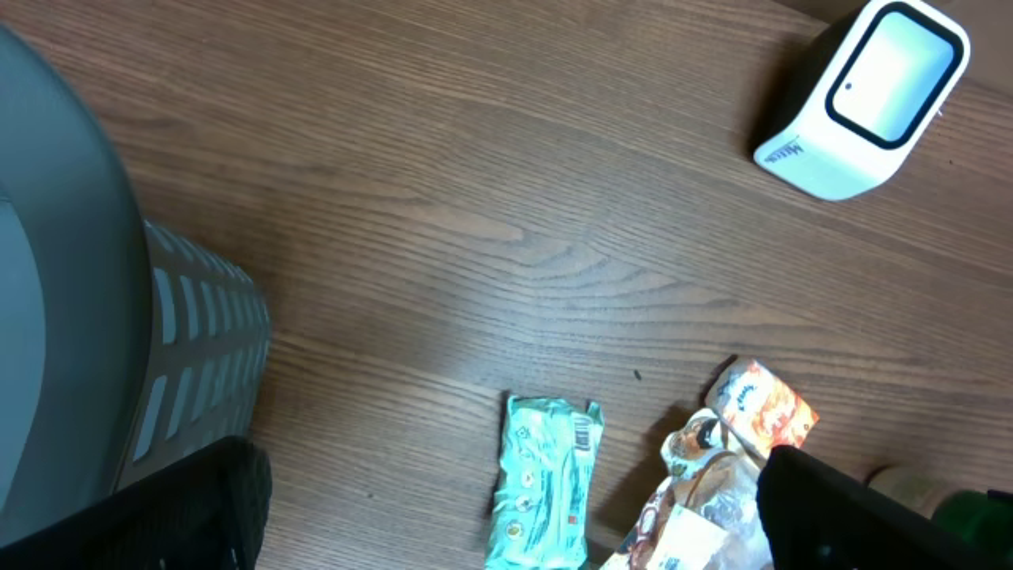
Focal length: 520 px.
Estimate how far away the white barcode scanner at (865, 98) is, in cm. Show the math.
True size ≈ 10.2 cm
Endpoints: (803, 58), (920, 134)
Size in the image = √((920 − 803)² + (134 − 58)²) = 140 px
Depth = focal length × true size / size in the image = 520 × 10.2 / 140 = 37.9 cm
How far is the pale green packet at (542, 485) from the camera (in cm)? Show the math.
True size ≈ 6.5 cm
Endpoints: (499, 480), (590, 492)
Size in the image = √((590 − 499)² + (492 − 480)²) = 92 px
Depth = focal length × true size / size in the image = 520 × 6.5 / 92 = 36.7 cm
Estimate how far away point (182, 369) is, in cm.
16.8
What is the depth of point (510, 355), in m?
0.391
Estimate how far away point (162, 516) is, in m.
0.070
